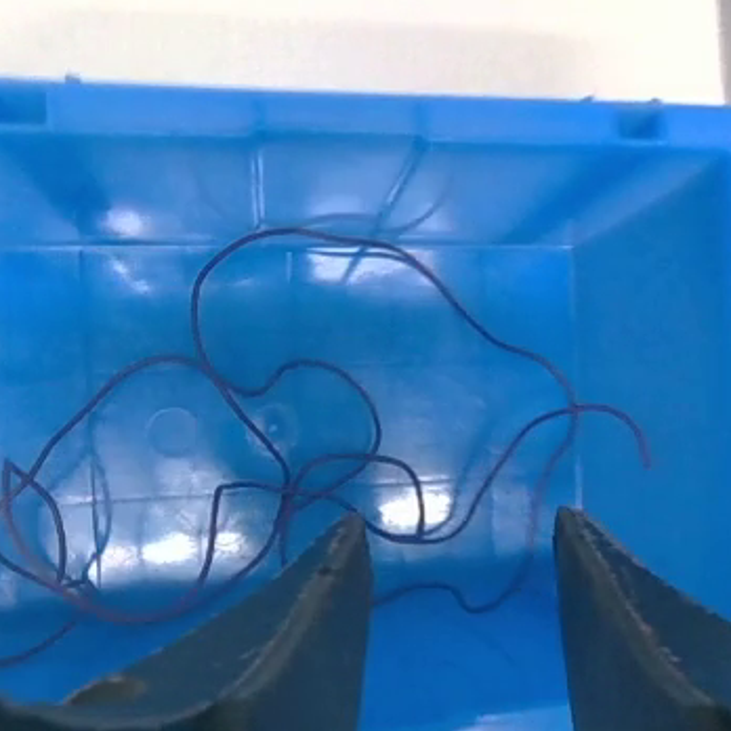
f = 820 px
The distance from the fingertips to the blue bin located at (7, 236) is 0.187 m.
